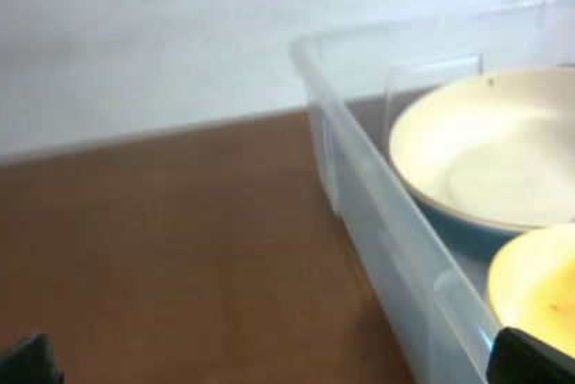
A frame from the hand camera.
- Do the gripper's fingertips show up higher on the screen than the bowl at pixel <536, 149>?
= no
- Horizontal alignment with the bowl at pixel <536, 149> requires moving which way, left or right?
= right
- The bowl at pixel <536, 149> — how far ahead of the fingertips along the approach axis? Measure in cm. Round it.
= 30
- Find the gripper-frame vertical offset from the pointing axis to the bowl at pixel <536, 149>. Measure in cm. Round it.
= 7 down
